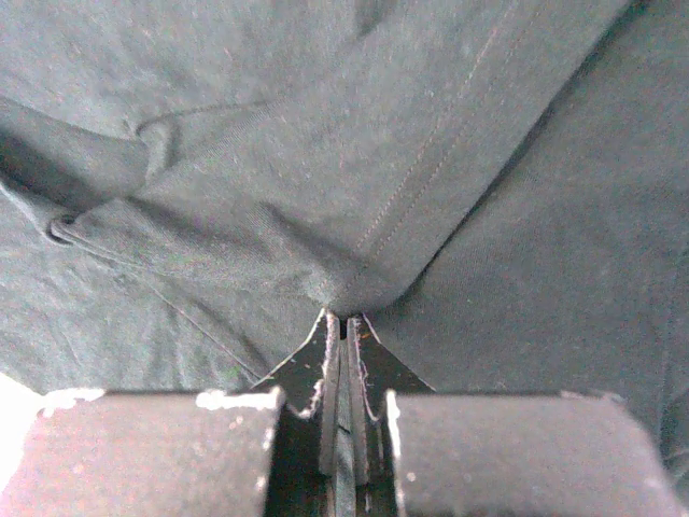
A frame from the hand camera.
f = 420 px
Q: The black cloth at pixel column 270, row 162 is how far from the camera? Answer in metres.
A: 0.143 metres.
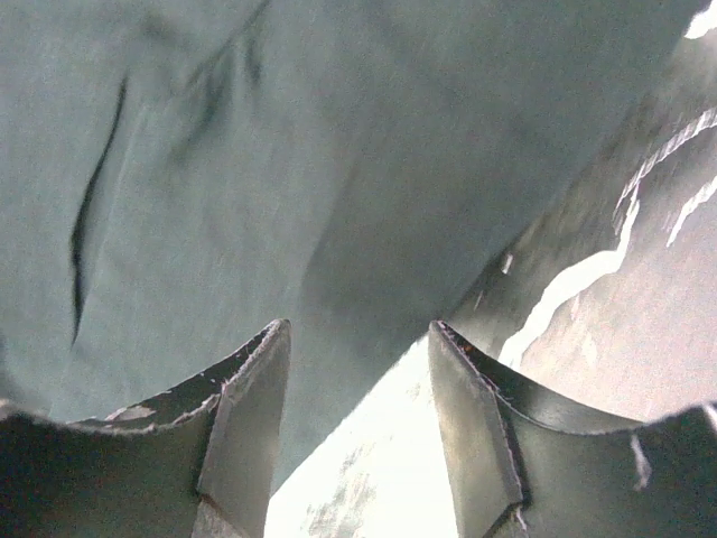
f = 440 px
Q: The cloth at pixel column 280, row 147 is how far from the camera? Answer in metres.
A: 0.147 metres.
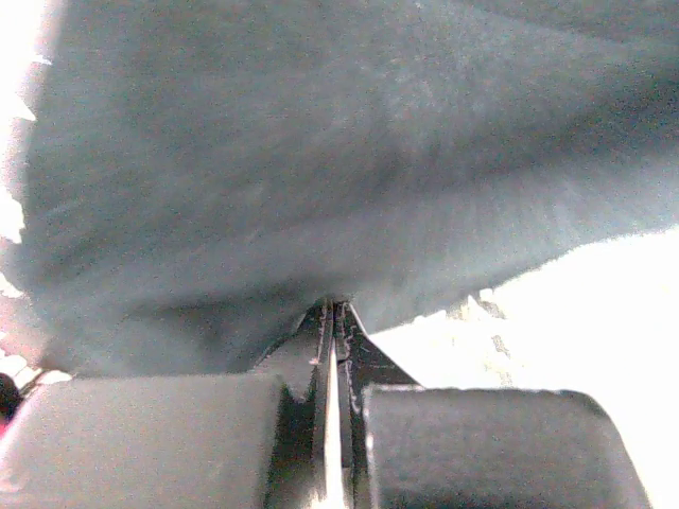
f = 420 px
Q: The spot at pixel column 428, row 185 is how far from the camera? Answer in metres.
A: 0.172 metres.
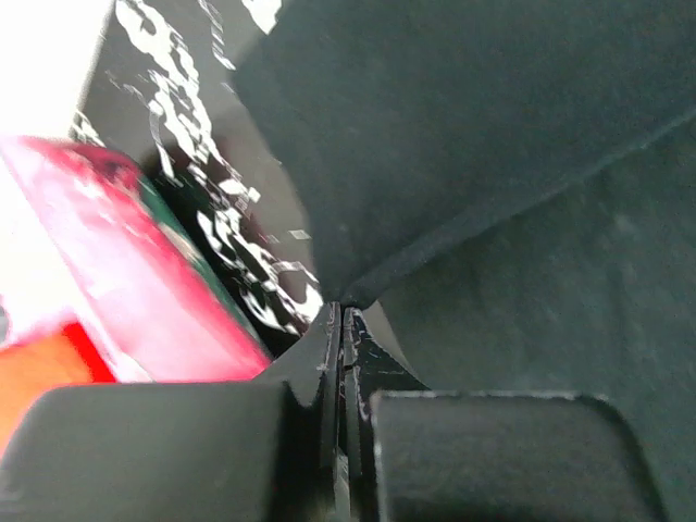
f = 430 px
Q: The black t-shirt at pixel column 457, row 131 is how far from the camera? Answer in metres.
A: 0.164 metres.
